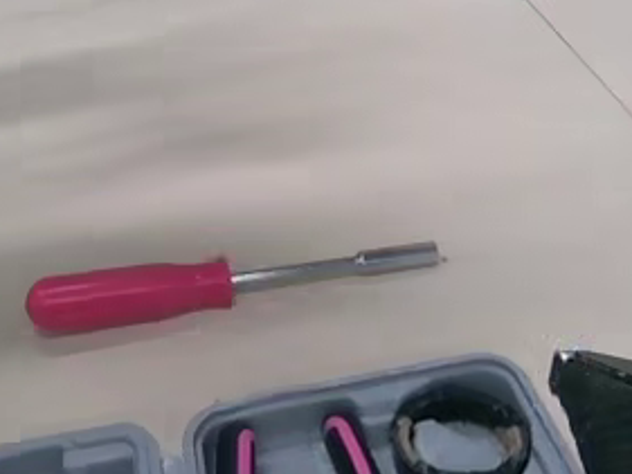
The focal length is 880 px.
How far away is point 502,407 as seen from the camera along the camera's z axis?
1.000 feet

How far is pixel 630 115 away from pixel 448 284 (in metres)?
0.16

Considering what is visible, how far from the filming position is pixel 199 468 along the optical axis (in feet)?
0.94

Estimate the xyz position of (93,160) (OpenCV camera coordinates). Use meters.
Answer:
(-0.116, -0.040, 0.454)

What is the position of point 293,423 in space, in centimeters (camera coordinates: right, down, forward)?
(-0.8, 6.5, 30.5)

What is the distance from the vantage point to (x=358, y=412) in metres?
0.31

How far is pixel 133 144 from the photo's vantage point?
18.26 inches

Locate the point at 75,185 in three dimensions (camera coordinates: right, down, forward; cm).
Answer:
(-12.2, -2.6, 43.9)

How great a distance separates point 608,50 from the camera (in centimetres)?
51.6

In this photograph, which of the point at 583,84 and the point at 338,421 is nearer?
the point at 338,421

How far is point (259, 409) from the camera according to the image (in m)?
0.30

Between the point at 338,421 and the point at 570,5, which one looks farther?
the point at 570,5

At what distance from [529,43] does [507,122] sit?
0.08 meters

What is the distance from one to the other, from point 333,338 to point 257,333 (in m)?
0.03

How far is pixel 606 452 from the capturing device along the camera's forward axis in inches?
3.70

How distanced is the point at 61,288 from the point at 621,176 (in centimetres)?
25.5

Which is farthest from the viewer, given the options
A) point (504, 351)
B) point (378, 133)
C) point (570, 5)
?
point (570, 5)

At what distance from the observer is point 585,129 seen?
18.07 inches

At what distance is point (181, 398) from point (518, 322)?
133 millimetres

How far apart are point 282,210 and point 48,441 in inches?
6.55

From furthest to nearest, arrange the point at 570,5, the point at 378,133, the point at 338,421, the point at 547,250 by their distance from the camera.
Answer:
the point at 570,5
the point at 378,133
the point at 547,250
the point at 338,421

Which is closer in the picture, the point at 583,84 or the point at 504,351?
the point at 504,351

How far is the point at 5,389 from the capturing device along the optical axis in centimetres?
33.3
